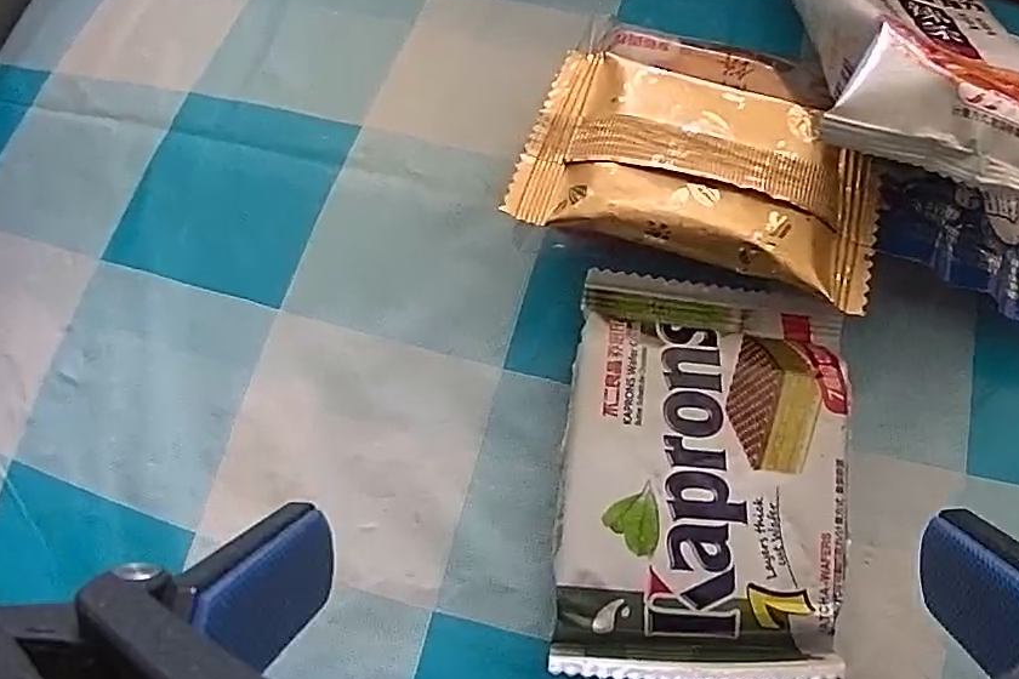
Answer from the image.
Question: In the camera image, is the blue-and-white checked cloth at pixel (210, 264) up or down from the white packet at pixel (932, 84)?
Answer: down

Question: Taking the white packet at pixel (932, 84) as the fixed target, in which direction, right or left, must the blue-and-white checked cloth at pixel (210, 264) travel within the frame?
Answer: right

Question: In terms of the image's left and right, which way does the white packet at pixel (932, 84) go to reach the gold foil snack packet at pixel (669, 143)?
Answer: left

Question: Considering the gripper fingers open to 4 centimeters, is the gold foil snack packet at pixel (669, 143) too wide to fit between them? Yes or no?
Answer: yes

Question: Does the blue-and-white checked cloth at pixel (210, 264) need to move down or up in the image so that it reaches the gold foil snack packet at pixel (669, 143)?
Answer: up

